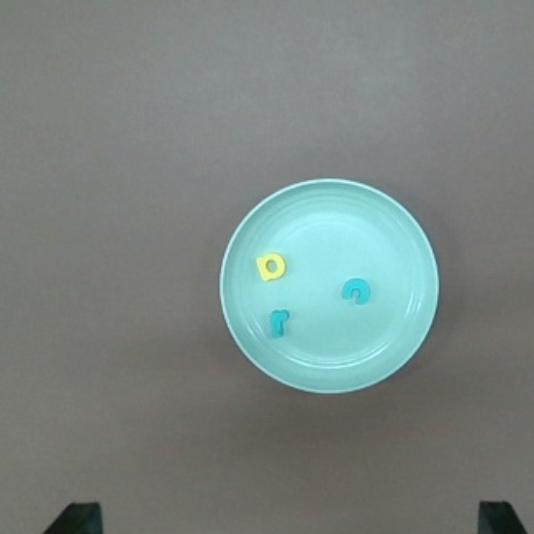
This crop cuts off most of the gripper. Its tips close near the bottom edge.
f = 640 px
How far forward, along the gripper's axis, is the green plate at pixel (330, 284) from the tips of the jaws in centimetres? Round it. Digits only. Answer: 43
